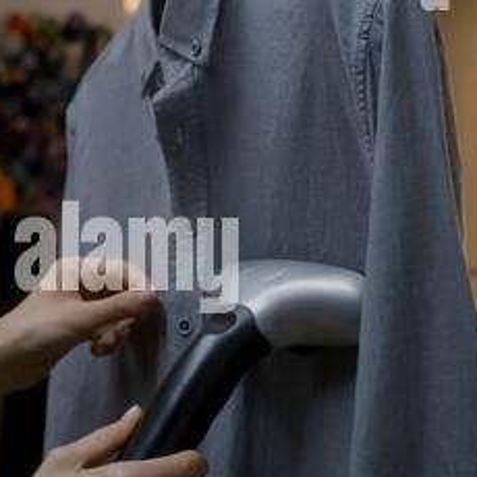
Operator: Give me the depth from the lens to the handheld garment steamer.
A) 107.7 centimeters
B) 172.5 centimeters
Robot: A
